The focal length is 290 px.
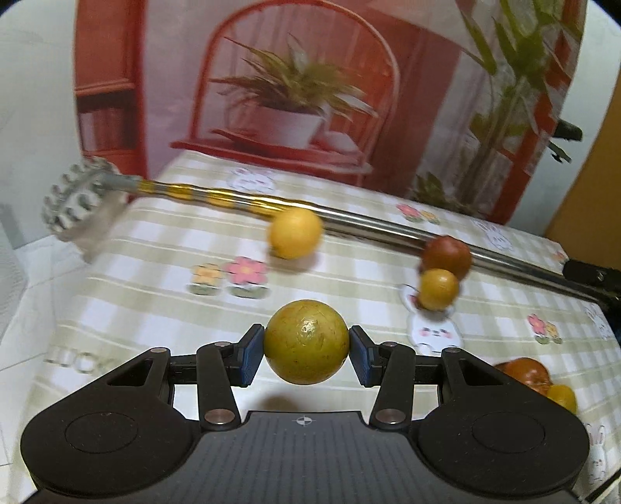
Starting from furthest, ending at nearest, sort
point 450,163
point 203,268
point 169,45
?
point 450,163
point 169,45
point 203,268

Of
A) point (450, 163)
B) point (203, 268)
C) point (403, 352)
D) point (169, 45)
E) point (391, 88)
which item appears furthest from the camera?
point (450, 163)

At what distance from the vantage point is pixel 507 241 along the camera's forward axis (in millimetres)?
456

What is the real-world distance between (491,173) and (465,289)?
48.0 cm

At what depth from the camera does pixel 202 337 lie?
220mm

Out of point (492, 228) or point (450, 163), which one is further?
point (450, 163)

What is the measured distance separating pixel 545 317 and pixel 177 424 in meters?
0.477

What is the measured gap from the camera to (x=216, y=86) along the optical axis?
470 mm

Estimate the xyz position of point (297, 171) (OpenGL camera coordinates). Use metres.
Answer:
(-0.017, 0.200, -0.620)

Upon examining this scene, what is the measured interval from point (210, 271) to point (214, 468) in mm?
242

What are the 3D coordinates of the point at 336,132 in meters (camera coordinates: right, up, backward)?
(0.064, 0.270, -0.559)

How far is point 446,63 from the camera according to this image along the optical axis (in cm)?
43.9

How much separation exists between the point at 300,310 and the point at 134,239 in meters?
0.242

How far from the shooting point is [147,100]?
46.0 cm

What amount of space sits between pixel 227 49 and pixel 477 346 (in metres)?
0.608

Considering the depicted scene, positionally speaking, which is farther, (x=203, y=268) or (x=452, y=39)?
(x=452, y=39)

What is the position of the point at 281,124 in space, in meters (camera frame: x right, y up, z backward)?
(-0.048, 0.279, -0.541)

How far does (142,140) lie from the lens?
1.704 feet

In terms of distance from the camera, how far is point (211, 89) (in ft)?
1.552

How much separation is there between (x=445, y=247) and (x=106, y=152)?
0.691 m

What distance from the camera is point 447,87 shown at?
1.571 ft

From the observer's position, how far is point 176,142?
541 millimetres

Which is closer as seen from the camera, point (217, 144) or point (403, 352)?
point (403, 352)
